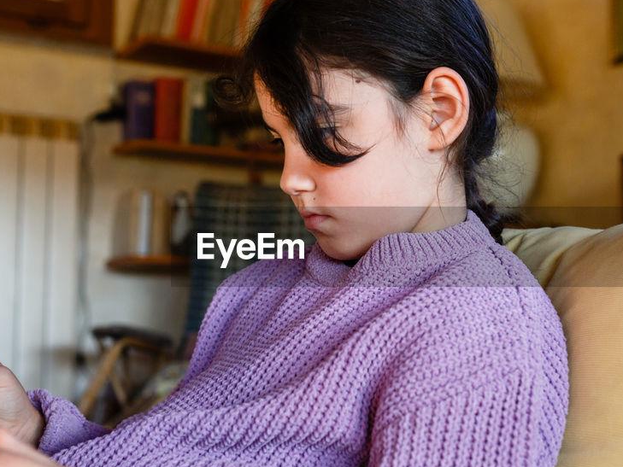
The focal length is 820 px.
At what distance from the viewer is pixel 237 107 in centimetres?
108

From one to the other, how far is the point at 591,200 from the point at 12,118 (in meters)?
1.98

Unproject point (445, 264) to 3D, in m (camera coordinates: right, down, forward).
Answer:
(0.12, 0.03, 0.73)

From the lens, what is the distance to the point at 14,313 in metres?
2.92

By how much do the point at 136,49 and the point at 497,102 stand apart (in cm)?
232

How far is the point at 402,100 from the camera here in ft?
2.51

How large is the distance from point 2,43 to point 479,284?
2.64m

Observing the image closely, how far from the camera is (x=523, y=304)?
2.15 feet

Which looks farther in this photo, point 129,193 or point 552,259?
point 129,193

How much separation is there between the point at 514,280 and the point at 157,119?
2.46 meters

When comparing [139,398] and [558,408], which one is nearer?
[558,408]

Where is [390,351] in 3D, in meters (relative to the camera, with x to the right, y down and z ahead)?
(0.06, 0.09, 0.64)

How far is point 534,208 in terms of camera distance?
8.02 feet

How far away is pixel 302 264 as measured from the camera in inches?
36.6

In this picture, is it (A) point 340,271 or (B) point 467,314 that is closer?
(B) point 467,314

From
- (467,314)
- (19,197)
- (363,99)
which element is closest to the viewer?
(467,314)

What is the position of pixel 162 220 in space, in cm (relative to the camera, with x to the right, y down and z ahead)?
(-54, -5, 298)

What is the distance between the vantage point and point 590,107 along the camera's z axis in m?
2.58

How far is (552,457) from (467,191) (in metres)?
0.34

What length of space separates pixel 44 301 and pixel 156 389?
857mm

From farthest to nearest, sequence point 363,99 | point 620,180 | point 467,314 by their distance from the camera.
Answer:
point 620,180, point 363,99, point 467,314

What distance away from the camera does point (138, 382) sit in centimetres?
297

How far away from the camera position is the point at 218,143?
122 inches
